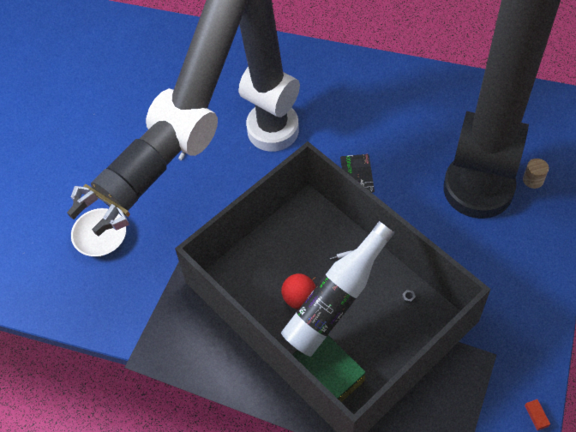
Estimate the distance between the camera and the bowl @ (91, 241). Use a full sentence.

From the viewpoint of this photo, the bowl @ (91, 241) is 5.0 ft away.

What's the distance from my viewpoint to the card @ (359, 169)? Use a full sentence.

The range from the camera to the card @ (359, 169) is 5.2 ft.

Need depth of the block @ (537, 415) from the camera. Use a full sentence.

The distance between the lens and the block @ (537, 415) is 4.3 ft.

Note to self: check how much farther the surface at (176, 398) is from the camera than the surface at (332, 211). Use a full sentence.

With the surface at (332, 211) set to zero depth, the surface at (176, 398) sits at 1.9 ft.

please estimate depth for the bottle @ (335, 293)
Use a full sentence.

The camera's distance to the bottle @ (335, 293) comes out to 4.3 ft.

From where the camera is, is the surface at (541, 25) the more distant one compared to the surface at (410, 180)?

nope

Depth reading at the surface at (345, 3)? Tell me briefly.

The surface at (345, 3) is at a depth of 9.2 ft.

